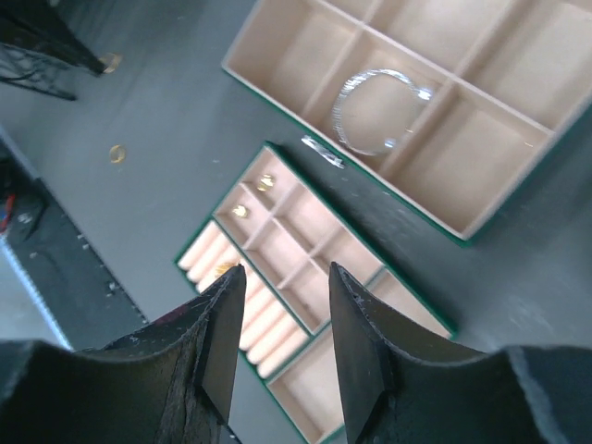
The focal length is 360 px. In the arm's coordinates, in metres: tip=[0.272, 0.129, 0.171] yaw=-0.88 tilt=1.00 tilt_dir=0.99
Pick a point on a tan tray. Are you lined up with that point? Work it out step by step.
Tan tray: pixel (506, 64)
Where the gripper would land, going straight down: (369, 261)
Offset right in the image ≈ 0.100 m
Offset up in the image ≈ 0.139 m
Image right, in the arm's axes = (cos(yaw), sin(yaw)) = (cos(-0.88), sin(-0.88)) = (0.637, -0.771)
Image up, in the arm's axes = (-sin(yaw), cos(yaw)) = (0.771, 0.637)
Move = offset right · image right + offset up · image up = 0.100 · (0.637, -0.771) + 0.139 · (0.771, 0.637) = (0.171, 0.011) m
New position = tip + move = (0.272, 0.129) + (0.171, 0.011) = (0.443, 0.140) m
Distance to move = √(0.171² + 0.011²) = 0.171 m
Lined up (within 0.02 m)? 0.171 ≥ 0.02, so no
